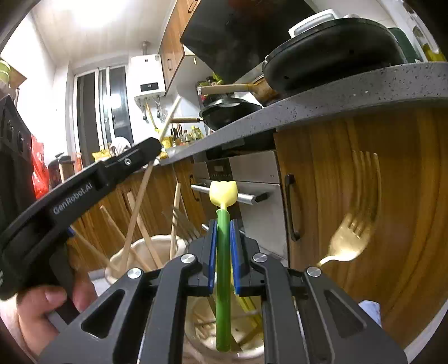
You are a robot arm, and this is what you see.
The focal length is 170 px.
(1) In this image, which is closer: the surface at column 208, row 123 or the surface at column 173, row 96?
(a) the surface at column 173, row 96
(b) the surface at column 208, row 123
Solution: b
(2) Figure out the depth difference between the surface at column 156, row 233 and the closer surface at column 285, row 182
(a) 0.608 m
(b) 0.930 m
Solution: b
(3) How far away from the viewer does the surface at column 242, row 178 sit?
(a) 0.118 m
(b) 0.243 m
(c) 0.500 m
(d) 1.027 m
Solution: c
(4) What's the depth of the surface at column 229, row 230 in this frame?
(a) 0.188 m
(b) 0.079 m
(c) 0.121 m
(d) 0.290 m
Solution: c
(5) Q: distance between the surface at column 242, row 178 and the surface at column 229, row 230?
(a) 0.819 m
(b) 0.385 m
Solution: b
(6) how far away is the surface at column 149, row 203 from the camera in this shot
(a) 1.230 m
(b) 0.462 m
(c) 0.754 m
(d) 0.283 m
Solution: a
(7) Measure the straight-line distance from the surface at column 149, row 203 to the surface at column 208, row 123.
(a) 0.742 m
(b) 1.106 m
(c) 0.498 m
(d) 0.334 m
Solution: a
